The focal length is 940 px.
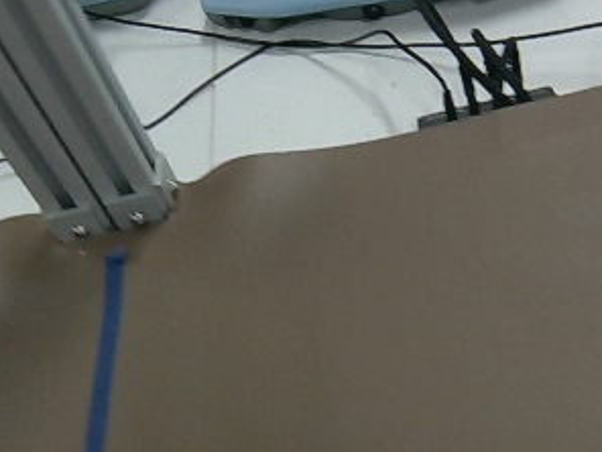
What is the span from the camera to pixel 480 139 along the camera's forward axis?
0.492 meters

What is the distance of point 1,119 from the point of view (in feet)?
1.506

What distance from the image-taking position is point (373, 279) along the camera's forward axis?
452 mm

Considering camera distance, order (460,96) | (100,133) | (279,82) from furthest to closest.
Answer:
(279,82) → (460,96) → (100,133)

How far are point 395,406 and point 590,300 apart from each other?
0.099m

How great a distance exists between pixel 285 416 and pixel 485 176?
0.161 metres

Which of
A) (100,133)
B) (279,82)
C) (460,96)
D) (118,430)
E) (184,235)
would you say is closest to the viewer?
(118,430)

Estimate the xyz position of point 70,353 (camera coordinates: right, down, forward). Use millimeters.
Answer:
(-116, 64, 476)

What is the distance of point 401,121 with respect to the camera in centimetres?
67.1

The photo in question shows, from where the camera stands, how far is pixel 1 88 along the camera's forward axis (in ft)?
1.463

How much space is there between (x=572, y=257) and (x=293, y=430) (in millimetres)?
150

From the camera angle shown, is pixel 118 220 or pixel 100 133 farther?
pixel 118 220

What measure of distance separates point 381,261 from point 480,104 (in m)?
0.194

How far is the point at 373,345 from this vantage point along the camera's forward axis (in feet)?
1.403

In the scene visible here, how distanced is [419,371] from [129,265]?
175 mm

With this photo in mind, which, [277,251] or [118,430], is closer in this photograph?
[118,430]

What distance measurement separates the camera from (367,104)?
2.274 ft

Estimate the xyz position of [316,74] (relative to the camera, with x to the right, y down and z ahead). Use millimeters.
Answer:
(12, -116, 732)

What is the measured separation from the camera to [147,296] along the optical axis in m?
0.485

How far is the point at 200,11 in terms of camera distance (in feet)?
2.733

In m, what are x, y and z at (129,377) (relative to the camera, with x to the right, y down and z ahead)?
(-0.083, 0.074, 0.455)

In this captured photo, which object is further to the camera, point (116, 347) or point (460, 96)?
point (460, 96)

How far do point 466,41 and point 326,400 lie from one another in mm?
378
